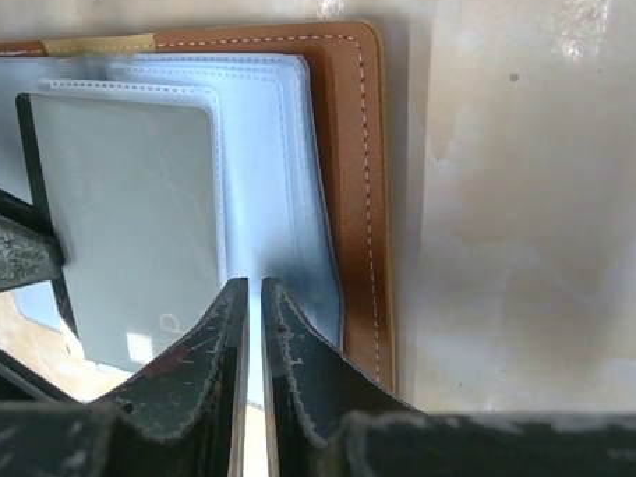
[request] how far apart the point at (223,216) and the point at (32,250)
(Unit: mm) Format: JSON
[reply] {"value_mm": 59}
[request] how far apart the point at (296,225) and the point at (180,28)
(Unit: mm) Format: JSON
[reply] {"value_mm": 59}
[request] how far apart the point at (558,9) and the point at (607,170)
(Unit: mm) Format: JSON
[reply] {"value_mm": 29}
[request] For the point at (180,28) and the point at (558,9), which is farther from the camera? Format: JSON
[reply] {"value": "point at (180,28)"}
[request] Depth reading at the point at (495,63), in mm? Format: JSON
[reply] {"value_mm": 112}
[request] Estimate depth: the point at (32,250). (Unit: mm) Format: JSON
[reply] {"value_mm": 161}
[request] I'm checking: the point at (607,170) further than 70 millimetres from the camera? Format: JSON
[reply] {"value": true}
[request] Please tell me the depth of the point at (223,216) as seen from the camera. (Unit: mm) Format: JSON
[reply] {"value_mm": 145}
